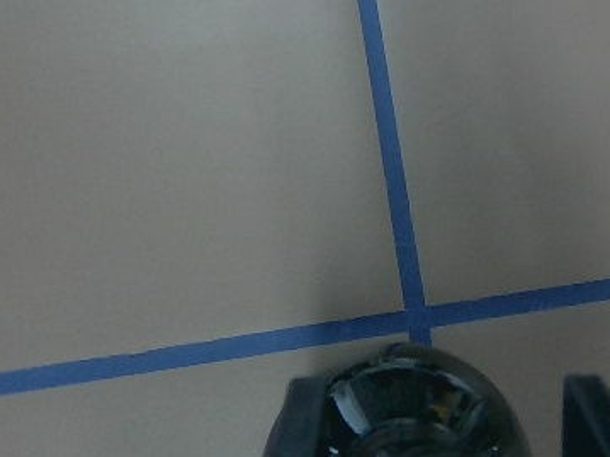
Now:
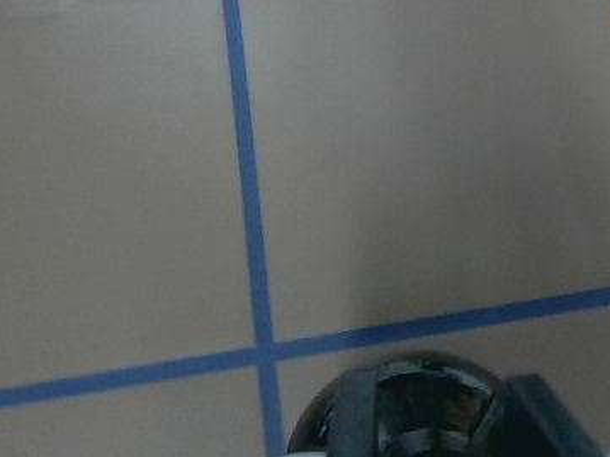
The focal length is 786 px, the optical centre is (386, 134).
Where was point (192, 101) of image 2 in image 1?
[316, 34]
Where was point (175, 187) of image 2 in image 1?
[301, 130]
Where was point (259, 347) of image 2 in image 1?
[403, 310]
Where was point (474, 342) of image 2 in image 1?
out of view
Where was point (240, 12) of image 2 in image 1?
out of view
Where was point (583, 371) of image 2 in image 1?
out of view
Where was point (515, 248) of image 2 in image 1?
out of view
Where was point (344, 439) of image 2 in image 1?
on the gripper
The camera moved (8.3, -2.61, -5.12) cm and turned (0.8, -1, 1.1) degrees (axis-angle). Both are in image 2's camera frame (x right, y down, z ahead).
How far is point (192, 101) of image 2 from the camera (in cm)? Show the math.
Same point in image 1: (316, 34)
Lens distortion: small
Corrected for the turn = (316, 34) rotated by (-0.8, 1, -1.1) degrees = (328, 46)
Shift in x = 328 - 192 = 136 px
Pixels from centre = 328 - 386 = -58 px
Depth = (focal length · move right - pixels from centre · move ahead) / shift = (786 · 8.3 - (-58) · (-5.12)) / 136 = (6523.8 - 296.96) / 136 = 6226.84 / 136 = 45.8 cm
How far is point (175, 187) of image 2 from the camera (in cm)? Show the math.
Same point in image 1: (301, 130)
Lens distortion: small
Corrected for the turn = (301, 130) rotated by (-0.8, 1, -1.1) degrees = (315, 142)
Shift in x = 315 - 175 = 140 px
Pixels from centre = 315 - 386 = -71 px
Depth = (focal length · move right - pixels from centre · move ahead) / shift = (786 · 8.3 - (-71) · (-5.12)) / 140 = (6523.8 - 363.52) / 140 = 6160.28 / 140 = 44.0 cm
